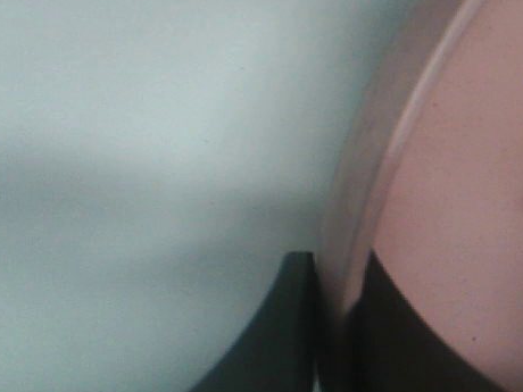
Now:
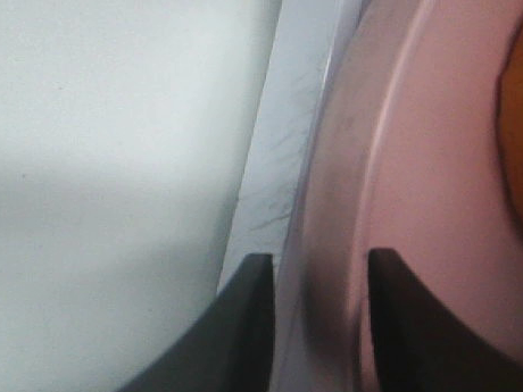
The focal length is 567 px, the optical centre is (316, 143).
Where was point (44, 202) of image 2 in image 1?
[218, 173]
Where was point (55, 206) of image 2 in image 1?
[225, 177]
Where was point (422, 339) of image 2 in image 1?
on the gripper
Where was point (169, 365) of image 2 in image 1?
on the gripper
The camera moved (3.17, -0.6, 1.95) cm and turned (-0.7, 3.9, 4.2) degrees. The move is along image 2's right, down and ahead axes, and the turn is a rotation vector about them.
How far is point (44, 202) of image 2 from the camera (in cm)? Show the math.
In image 1: (218, 173)
Lens distortion: small
With the camera's turn undone = (218, 173) rotated by (0.7, -3.9, -4.2) degrees = (180, 175)
Shift in x = 180 - 44 = 136 px
Pixels from centre = 180 - 316 = -136 px
Depth = (focal length · move right - pixels from centre · move ahead) / shift = (567 · 3.17 - (-136) · 1.95) / 136 = (1797.39 - (-265.2)) / 136 = 2062.59 / 136 = 15.2 cm
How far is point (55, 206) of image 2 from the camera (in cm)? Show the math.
In image 1: (225, 177)
Lens distortion: small
With the camera's turn undone = (225, 177) rotated by (0.7, -3.9, -4.2) degrees = (188, 179)
Shift in x = 188 - 55 = 133 px
Pixels from centre = 188 - 316 = -128 px
Depth = (focal length · move right - pixels from centre · move ahead) / shift = (567 · 3.17 - (-128) · 1.95) / 133 = (1797.39 - (-249.6)) / 133 = 2046.99 / 133 = 15.4 cm
